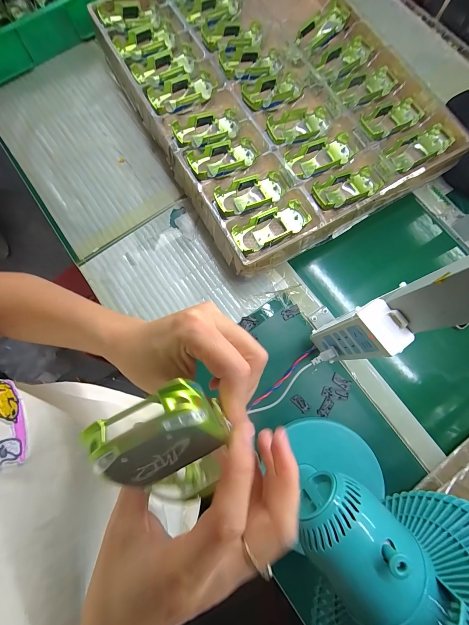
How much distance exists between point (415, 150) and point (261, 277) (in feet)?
1.212

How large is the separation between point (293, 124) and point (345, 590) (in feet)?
2.188

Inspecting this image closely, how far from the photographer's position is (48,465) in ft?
0.604

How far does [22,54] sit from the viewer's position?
0.616 m

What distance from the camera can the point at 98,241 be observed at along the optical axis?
0.543 m

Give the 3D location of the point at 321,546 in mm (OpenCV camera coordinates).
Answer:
(75, 201, 229)

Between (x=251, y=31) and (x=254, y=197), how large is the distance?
37.2cm

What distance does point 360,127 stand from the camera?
1.560 feet

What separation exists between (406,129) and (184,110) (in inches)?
16.74

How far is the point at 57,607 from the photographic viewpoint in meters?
0.161

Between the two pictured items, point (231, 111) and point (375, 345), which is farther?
point (231, 111)

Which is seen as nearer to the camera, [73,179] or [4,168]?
[73,179]

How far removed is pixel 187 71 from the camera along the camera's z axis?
533 millimetres

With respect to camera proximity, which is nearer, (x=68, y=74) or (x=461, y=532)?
(x=461, y=532)

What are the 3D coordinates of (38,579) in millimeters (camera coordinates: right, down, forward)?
(-114, 155, 155)

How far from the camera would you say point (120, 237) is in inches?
21.37

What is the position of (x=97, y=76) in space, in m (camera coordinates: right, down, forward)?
(-0.313, -0.540, 0.612)

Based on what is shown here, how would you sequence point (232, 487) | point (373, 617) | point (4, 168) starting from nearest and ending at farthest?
point (232, 487), point (373, 617), point (4, 168)

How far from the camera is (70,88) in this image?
61.1 cm

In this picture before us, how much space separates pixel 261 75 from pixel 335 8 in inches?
8.11

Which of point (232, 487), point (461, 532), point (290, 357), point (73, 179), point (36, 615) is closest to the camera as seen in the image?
point (232, 487)

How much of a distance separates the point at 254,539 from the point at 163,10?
861mm

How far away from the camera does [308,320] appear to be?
0.500 metres
